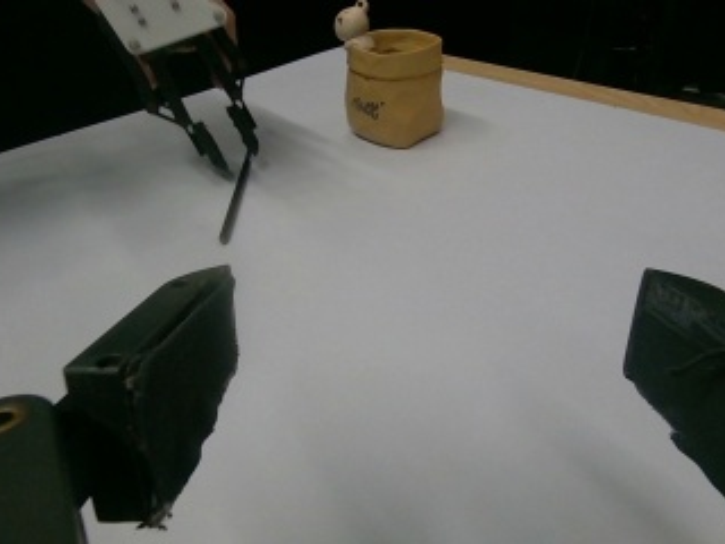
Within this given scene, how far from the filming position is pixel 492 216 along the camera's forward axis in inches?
12.33

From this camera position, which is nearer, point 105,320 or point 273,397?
point 273,397

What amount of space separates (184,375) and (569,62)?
1711 millimetres

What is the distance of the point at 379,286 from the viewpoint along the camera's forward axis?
0.897 ft

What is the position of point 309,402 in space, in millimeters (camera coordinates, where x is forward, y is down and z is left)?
(218, 57, 23)

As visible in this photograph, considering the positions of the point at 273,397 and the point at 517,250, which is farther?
the point at 517,250

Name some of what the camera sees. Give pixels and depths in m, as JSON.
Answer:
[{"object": "stick", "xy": [236, 209], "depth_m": 0.357}]

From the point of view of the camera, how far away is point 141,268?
12.38 inches

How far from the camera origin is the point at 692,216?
0.949 feet

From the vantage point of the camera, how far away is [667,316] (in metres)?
0.081

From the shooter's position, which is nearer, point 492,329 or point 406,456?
point 406,456

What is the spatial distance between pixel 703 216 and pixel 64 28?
0.638 metres

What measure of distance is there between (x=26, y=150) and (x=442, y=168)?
0.418 metres

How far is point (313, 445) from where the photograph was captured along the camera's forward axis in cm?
20.0

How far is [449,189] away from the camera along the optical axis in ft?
1.137

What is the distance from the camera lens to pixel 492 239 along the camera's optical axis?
0.294 metres

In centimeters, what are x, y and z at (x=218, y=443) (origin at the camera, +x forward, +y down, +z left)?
(20.8, 7.2, 6.0)
